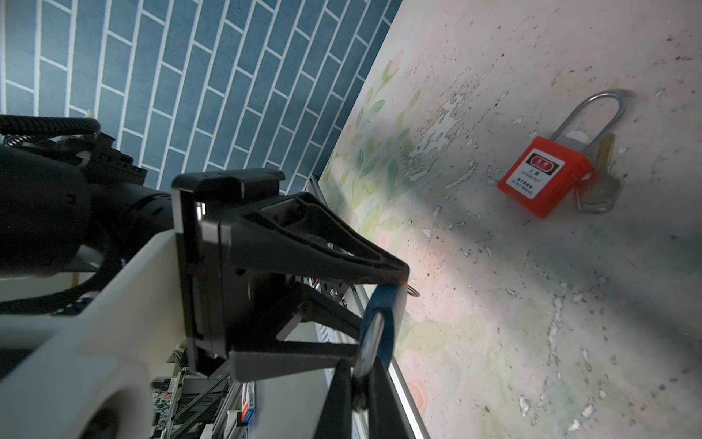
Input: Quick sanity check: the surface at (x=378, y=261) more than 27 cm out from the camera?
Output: no
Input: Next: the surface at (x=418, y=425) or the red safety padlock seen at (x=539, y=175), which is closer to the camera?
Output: the red safety padlock seen at (x=539, y=175)
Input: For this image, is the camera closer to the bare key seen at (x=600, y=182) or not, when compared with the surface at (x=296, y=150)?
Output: yes
